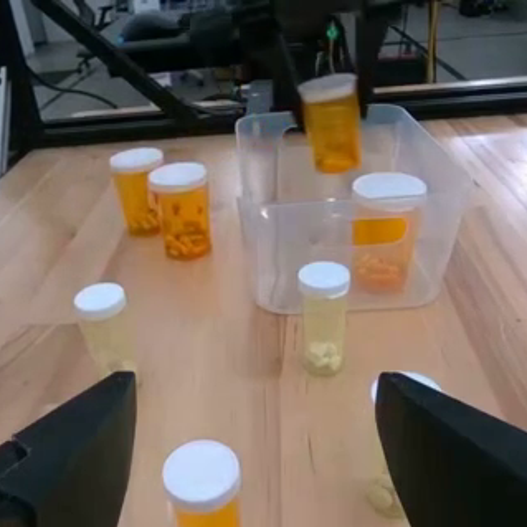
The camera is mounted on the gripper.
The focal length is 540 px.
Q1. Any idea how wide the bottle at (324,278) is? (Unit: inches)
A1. 0.8 inches

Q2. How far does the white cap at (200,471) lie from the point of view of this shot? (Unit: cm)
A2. 17.2 centimeters

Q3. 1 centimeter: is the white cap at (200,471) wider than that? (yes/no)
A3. Yes

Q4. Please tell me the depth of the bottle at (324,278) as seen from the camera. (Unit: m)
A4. 0.272 meters

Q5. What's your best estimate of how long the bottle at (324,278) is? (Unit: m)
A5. 0.061 meters

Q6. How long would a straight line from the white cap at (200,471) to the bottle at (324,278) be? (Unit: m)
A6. 0.134 meters

